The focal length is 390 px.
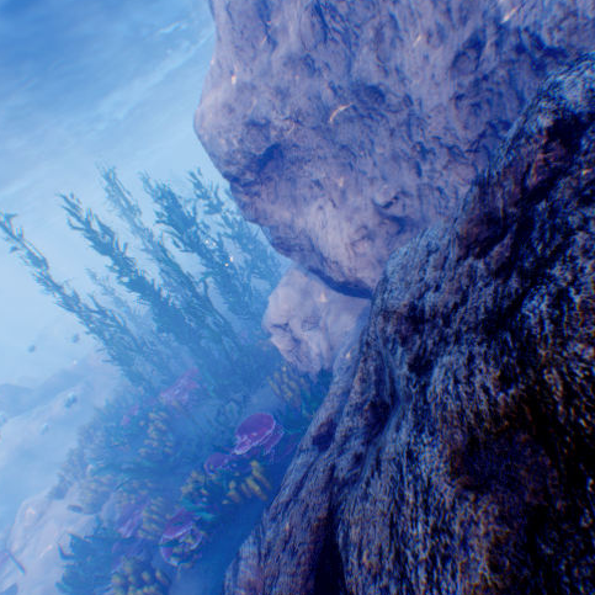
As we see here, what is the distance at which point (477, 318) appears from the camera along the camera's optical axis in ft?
6.92

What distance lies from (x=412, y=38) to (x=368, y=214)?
8.99ft

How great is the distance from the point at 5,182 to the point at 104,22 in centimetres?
1537

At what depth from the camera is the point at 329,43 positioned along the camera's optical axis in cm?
656

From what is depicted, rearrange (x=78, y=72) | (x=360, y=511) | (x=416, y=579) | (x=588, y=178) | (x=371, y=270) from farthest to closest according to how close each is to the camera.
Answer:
(x=78, y=72), (x=371, y=270), (x=360, y=511), (x=588, y=178), (x=416, y=579)

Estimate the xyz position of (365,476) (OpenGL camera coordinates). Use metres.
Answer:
(0.44, -1.16, -2.52)

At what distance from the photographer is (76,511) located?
12855mm

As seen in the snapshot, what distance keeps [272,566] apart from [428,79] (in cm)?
639

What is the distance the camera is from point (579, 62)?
2543 mm

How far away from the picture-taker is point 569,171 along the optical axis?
6.72 ft

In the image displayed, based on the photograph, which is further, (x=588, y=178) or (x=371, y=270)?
(x=371, y=270)

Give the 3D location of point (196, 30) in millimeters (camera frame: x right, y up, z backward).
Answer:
(-5594, 14847, -22384)

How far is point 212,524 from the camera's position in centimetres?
707

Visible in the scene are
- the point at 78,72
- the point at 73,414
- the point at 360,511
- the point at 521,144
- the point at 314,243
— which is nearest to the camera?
the point at 360,511

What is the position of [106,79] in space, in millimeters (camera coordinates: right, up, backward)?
(-9742, 11121, -20546)

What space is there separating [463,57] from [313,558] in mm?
5957

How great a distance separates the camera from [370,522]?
86.1 inches

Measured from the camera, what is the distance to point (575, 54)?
3.98m

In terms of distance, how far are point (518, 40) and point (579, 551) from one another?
5.26m

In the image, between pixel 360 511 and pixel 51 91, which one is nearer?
pixel 360 511

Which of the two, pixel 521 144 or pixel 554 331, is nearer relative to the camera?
pixel 554 331

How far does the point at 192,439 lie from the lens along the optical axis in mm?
10799

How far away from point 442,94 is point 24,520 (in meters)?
18.0
